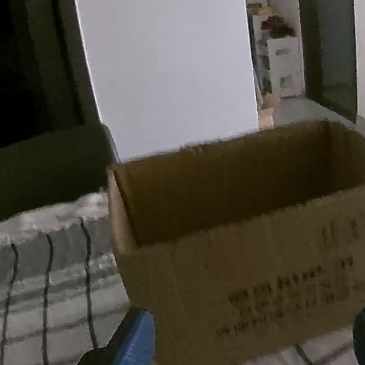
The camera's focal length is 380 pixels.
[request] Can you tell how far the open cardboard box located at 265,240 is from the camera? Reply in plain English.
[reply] About 24.5 centimeters from the camera.
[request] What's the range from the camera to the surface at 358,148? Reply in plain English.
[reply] 33.4 centimeters or so.
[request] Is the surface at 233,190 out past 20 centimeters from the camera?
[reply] Yes.
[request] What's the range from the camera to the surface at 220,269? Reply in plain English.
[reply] Its depth is about 25.0 centimeters.
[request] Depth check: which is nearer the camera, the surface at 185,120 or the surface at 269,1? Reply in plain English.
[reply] The surface at 185,120.
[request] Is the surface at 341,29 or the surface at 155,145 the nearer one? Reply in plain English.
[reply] The surface at 155,145 is the nearer one.
